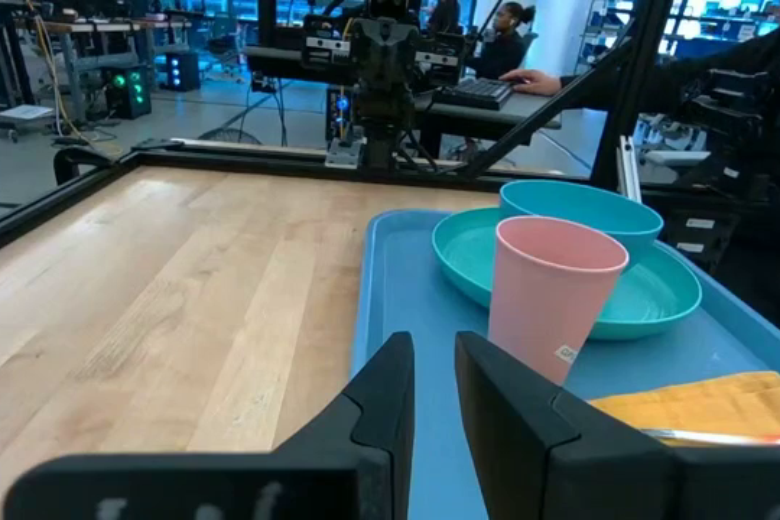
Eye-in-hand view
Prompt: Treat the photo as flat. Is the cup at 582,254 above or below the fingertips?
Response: above

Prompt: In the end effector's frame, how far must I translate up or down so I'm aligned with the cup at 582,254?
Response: 1.9 inches down

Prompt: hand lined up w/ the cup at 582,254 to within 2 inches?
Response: no

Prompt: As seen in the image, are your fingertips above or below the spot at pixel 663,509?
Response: above

